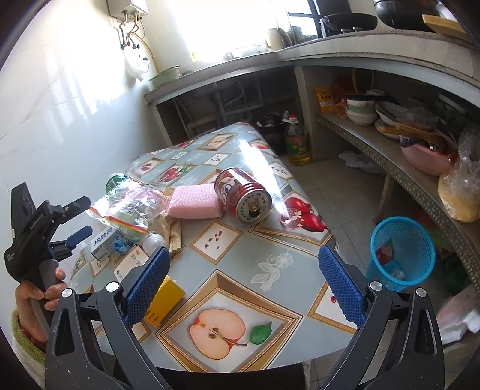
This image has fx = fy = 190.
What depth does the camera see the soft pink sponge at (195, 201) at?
The z-distance from the camera to the soft pink sponge at (195, 201) is 32.1 cm.
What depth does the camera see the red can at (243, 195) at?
The z-distance from the camera to the red can at (243, 195) is 24.9 cm.
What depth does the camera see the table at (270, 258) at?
The z-distance from the camera to the table at (270, 258) is 23.1 cm.
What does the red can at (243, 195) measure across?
To grasp the red can at (243, 195), the gripper must open about 5.9 cm.
